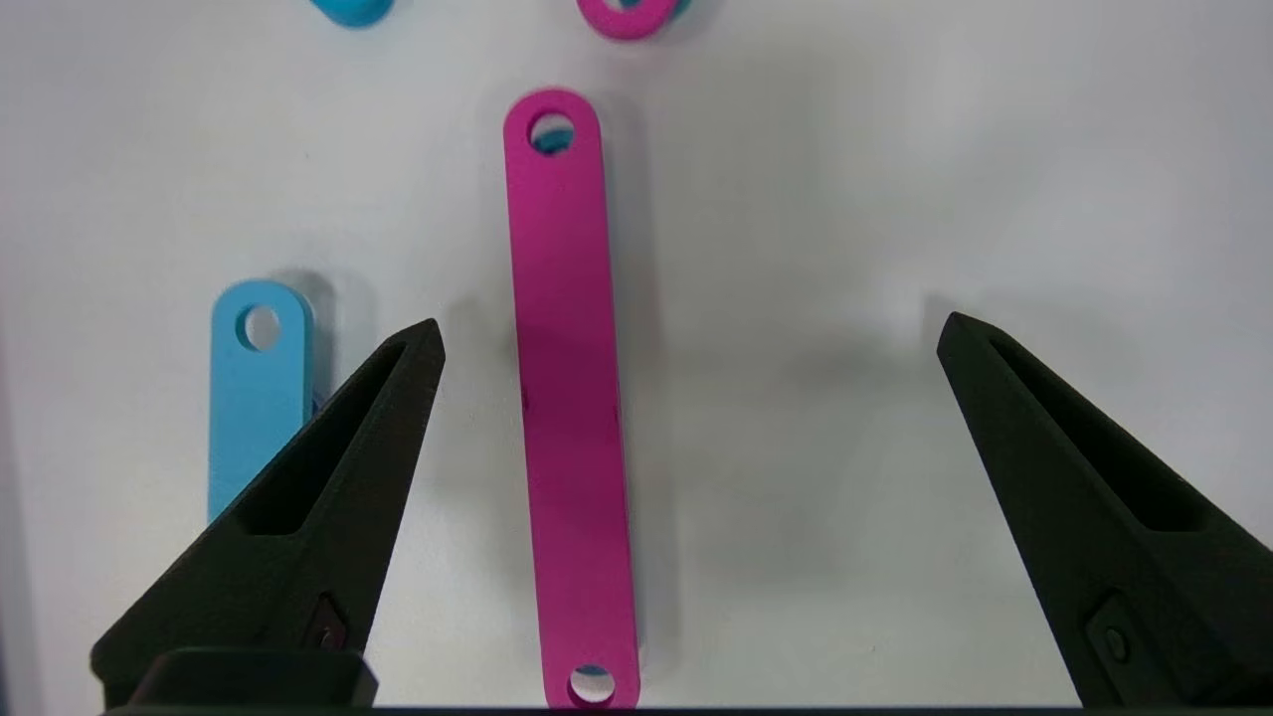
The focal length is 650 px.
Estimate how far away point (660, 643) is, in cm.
13.8
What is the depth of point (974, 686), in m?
0.14
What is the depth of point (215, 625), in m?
0.07
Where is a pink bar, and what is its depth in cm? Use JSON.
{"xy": [570, 398], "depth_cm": 12.7}
